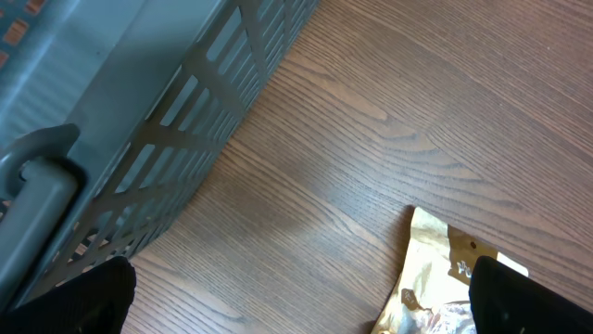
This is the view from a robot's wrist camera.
> What's the z-distance of pixel (552, 310) from the camera in inches? Return JSON.
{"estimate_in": 2.6}
> What's the z-distance of pixel (237, 196) from the camera in inches? Return JSON.
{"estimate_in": 13.5}
> What's the z-distance of pixel (486, 169) from the camera in inches? Return JSON.
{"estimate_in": 13.4}
